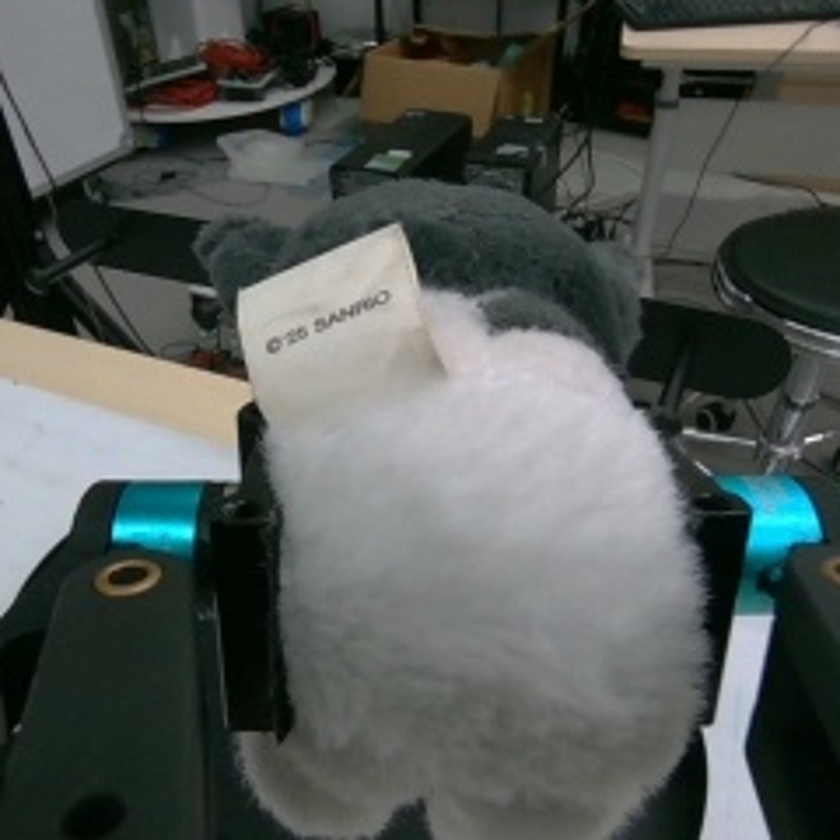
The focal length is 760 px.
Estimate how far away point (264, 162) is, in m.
2.596
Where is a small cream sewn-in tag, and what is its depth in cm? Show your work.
Location: (334, 337)
Edge pixels: (246, 353), (417, 304)
Size in pixels = √((417 - 246)² + (353 - 304)²) = 178 px
Real size ≈ 2.1 cm
Depth = focal length · real size / size in pixels = 760 · 2.1 / 178 = 9.0 cm
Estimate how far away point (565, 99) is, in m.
2.704
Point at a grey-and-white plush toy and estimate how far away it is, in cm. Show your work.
Location: (495, 645)
Edge pixels: (284, 529), (678, 496)
Size in pixels = √((678 - 284)² + (529 - 496)²) = 395 px
Real size ≈ 3.9 cm
Depth = focal length · real size / size in pixels = 760 · 3.9 / 395 = 7.5 cm
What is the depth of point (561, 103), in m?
2.711
